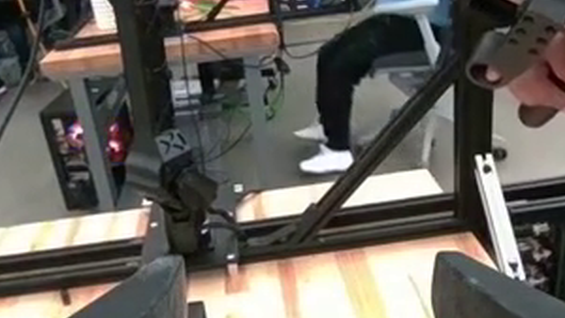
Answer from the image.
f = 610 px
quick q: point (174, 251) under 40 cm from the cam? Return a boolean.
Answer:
False
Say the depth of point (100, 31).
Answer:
221.5 cm
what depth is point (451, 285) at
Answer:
9.8 cm
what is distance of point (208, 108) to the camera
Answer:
334.5 cm
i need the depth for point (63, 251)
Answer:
82.9 cm
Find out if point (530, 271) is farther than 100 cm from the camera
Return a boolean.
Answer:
False
